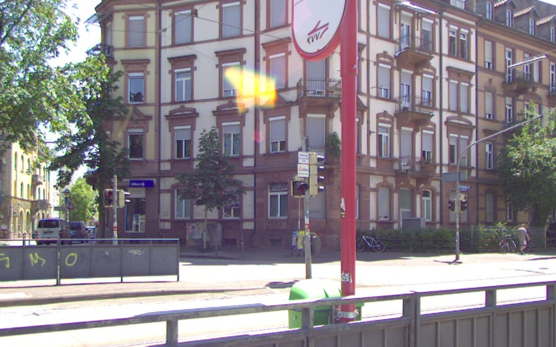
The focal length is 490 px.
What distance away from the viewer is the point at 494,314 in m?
8.31

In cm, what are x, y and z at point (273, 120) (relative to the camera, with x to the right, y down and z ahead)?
(-32, -298, 2969)

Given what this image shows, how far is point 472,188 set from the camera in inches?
1451

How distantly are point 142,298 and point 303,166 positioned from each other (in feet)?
19.5

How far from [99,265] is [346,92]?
9783 mm

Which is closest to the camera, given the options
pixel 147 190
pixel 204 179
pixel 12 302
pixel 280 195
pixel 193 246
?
pixel 12 302

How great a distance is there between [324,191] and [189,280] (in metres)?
18.1

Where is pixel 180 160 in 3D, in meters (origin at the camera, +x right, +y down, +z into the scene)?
(-6.34, -0.82, 31.53)

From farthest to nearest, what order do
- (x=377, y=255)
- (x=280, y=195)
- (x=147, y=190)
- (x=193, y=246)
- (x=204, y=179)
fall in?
(x=147, y=190) → (x=280, y=195) → (x=193, y=246) → (x=204, y=179) → (x=377, y=255)

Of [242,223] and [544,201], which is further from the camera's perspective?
[544,201]

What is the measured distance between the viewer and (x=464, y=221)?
3586 cm

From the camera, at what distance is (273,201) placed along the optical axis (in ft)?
97.8

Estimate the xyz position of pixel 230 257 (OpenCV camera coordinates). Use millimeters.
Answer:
(-2066, 3526, 21154)

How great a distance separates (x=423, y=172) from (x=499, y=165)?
7.03 metres

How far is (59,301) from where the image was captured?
859 centimetres

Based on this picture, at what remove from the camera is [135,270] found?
11503mm

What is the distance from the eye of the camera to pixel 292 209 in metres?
28.4

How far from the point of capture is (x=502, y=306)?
29.5ft

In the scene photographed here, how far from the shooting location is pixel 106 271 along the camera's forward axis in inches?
438

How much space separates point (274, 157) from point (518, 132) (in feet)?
53.2

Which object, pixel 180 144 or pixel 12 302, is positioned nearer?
pixel 12 302

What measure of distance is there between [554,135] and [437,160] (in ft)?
24.2

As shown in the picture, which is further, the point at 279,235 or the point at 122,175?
the point at 122,175
